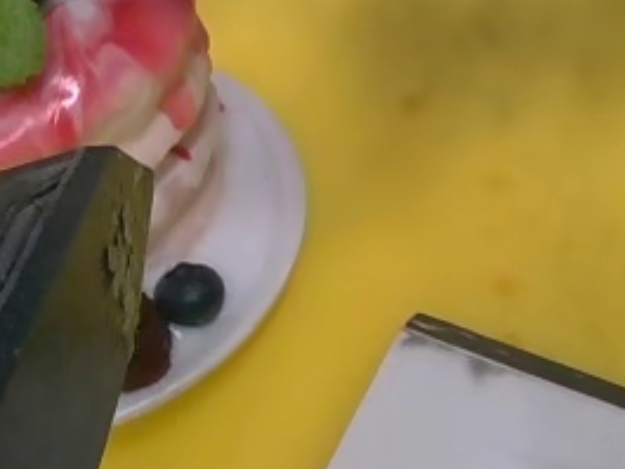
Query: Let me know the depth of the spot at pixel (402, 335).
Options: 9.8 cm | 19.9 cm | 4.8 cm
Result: 19.9 cm
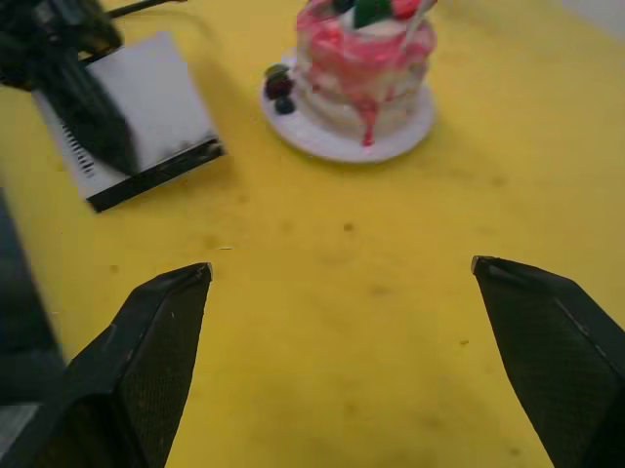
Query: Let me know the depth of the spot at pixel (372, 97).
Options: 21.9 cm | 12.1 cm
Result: 21.9 cm
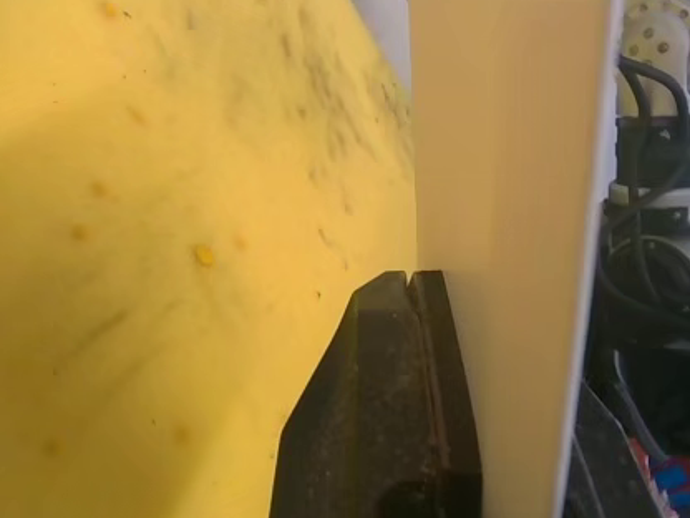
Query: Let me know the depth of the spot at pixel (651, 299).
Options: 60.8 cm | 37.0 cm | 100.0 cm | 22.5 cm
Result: 37.0 cm
